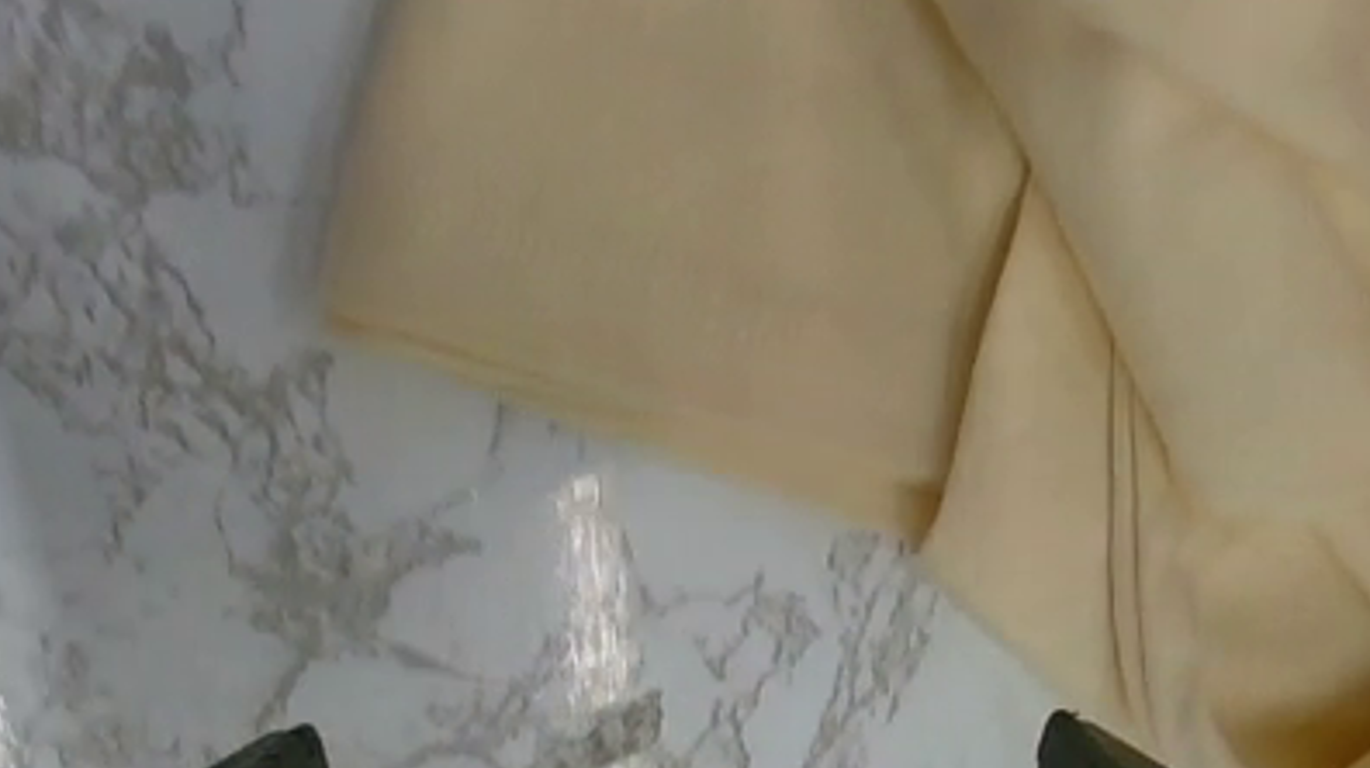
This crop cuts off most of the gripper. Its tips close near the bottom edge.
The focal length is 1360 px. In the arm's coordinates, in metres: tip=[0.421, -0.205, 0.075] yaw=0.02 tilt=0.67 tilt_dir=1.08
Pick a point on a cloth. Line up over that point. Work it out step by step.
Cloth: pixel (1174, 185)
Where the gripper would land: (529, 594)
Offset right in the image ≈ 0.088 m
Offset up in the image ≈ 0.059 m
Image right, in the arm's axes = (cos(yaw), sin(yaw)) = (cos(0.02), sin(0.02)) = (1.000, 0.020)
Image up, in the arm's axes = (-sin(yaw), cos(yaw)) = (-0.020, 1.000)
Move = offset right × image right + offset up × image up = 0.088 × (1.000, 0.020) + 0.059 × (-0.020, 1.000) = (0.087, 0.061) m
New position = tip + move = (0.421, -0.205) + (0.087, 0.061) = (0.508, -0.144) m
Length of the move = √(0.087² + 0.061²) = 0.106 m
Lined up before the move (within 0.02 m)? 0.106 ≥ 0.02, so no
